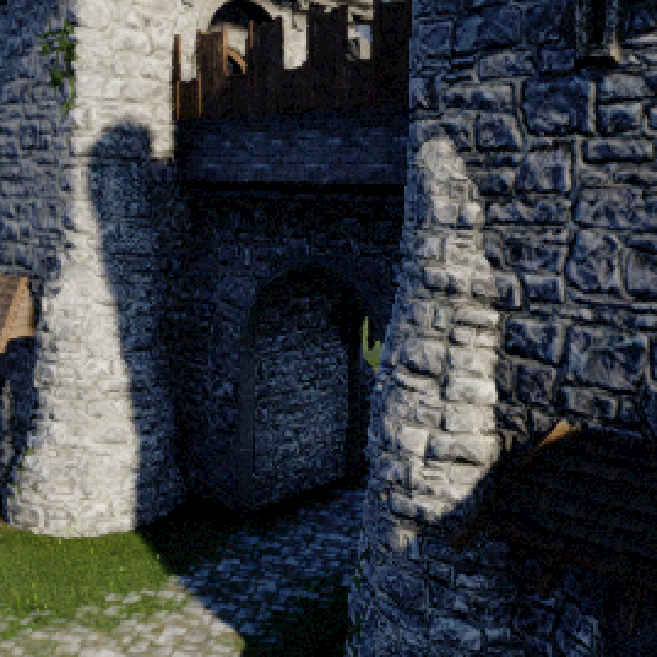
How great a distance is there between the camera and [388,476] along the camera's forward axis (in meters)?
12.1

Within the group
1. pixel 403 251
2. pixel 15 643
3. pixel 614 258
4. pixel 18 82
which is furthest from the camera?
pixel 18 82

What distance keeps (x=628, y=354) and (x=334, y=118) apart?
915 centimetres

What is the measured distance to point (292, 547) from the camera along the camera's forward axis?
19.4 meters

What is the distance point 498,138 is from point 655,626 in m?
6.55

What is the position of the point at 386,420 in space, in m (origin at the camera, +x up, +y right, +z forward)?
(-1.28, 0.90, 12.04)

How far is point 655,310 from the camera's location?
9.49 meters

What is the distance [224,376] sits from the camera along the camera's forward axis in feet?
69.3

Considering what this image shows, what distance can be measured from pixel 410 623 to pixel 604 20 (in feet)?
28.8

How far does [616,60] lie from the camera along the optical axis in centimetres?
927

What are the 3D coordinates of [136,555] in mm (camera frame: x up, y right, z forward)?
(-4874, -4218, 19072)

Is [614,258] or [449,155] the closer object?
[614,258]

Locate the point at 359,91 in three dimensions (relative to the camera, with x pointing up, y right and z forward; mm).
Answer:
(4960, 653, 15744)

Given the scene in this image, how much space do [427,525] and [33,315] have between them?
516 inches

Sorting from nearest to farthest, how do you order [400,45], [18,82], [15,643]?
1. [400,45]
2. [15,643]
3. [18,82]

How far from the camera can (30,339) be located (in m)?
21.3

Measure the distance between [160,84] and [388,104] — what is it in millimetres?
7593

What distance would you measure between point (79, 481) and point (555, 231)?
1391 centimetres

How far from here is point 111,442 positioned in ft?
65.7

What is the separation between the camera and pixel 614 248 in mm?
9743

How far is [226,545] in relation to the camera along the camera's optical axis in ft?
64.0

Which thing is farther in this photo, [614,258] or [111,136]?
[111,136]

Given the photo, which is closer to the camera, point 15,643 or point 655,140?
point 655,140
